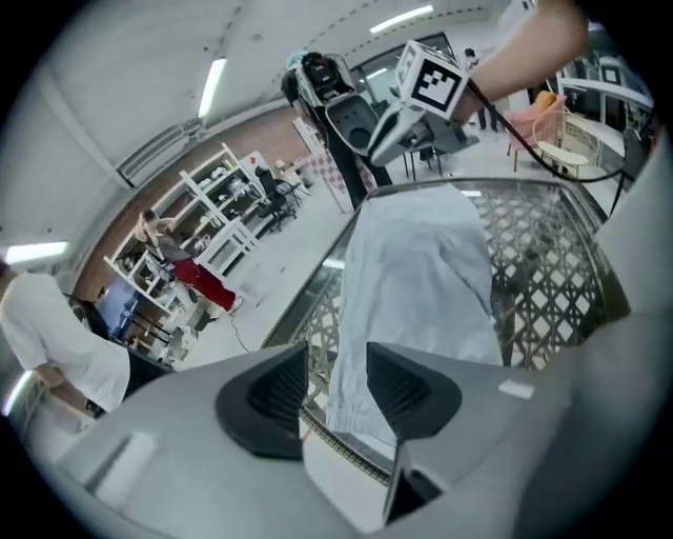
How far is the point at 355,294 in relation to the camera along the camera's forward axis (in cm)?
28.7

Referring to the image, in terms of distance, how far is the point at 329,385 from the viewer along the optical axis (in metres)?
0.206

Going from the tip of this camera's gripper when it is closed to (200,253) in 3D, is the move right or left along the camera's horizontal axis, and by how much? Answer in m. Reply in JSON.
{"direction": "left", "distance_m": 1.399}

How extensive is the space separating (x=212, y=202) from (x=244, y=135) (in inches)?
84.83

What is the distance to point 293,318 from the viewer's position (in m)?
0.329

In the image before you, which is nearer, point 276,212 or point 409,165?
point 409,165

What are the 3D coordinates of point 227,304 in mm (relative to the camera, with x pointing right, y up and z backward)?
(-1395, -517, -1800)

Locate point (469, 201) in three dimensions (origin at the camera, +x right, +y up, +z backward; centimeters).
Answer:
(30.9, 14.6, -28.1)

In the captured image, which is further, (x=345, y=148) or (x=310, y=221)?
(x=310, y=221)

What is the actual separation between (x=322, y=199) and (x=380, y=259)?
10.195ft

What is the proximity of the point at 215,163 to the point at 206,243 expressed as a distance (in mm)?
2639

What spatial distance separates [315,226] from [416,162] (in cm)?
201.9

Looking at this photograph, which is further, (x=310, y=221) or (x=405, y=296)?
(x=310, y=221)

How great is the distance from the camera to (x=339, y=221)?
6.949 feet

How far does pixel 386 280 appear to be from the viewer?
273 millimetres

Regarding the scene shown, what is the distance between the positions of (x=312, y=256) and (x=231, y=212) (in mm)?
2407

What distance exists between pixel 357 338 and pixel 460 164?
8.717 ft

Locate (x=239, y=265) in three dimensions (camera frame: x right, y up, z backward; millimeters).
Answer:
(-1902, -12, -2874)

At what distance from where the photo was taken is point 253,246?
317.0 cm

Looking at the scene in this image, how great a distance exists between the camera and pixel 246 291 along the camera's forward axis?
6.737 feet

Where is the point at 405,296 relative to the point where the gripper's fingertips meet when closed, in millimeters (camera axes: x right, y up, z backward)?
(104, 4, -124)

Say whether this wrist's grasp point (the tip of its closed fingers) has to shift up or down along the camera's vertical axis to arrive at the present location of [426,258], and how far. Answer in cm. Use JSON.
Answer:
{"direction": "up", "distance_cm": 6.6}

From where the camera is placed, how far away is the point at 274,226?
10.938ft

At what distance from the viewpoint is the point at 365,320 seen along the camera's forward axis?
0.242 meters

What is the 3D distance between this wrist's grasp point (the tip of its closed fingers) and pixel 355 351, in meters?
0.135

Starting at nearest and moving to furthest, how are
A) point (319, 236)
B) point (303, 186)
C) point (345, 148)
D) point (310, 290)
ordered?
point (310, 290) < point (345, 148) < point (319, 236) < point (303, 186)

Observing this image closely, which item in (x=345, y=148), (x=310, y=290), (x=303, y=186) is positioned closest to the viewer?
(x=310, y=290)
